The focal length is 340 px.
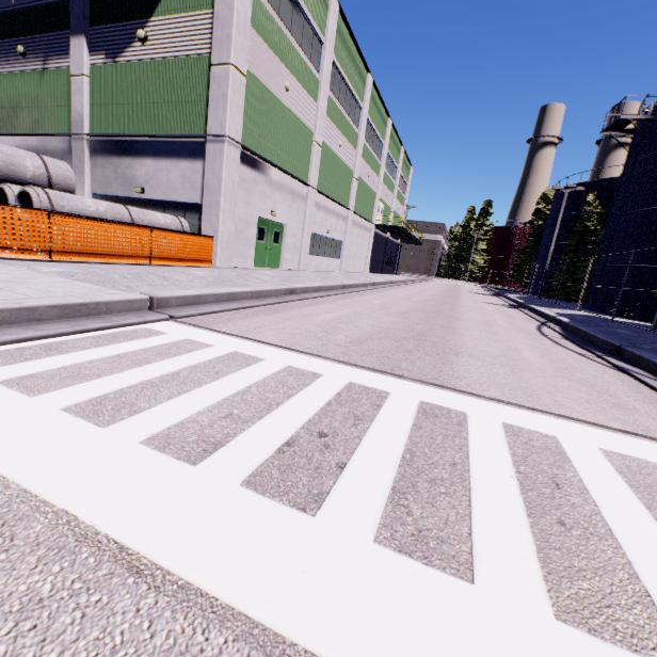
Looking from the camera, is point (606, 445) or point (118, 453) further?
point (606, 445)

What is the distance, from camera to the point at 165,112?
14311 mm

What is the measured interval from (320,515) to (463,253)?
78548 mm

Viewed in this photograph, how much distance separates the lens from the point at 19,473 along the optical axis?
160cm

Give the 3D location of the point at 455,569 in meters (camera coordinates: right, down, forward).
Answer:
(0.53, 1.01, 1.43)

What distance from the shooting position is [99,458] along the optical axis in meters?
1.79

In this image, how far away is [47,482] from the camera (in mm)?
1567

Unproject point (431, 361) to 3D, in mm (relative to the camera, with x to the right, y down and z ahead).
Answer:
(1415, 450, 4716)

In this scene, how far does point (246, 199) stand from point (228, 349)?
13305 mm

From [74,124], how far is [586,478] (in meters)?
22.1

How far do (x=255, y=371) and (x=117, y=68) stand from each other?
1857cm

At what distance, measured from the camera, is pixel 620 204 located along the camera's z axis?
71.4 ft

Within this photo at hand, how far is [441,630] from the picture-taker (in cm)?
117

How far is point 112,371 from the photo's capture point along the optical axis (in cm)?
288

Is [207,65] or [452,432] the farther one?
[207,65]

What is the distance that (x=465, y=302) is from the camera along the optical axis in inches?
644

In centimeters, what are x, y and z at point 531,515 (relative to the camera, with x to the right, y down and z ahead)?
(108, 100, 183)

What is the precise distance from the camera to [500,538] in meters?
1.64

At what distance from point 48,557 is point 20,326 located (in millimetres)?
3228

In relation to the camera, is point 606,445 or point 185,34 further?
point 185,34

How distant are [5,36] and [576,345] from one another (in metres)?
28.3

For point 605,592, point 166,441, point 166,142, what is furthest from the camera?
point 166,142

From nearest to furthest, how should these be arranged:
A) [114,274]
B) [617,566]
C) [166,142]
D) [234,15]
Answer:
[617,566], [114,274], [234,15], [166,142]
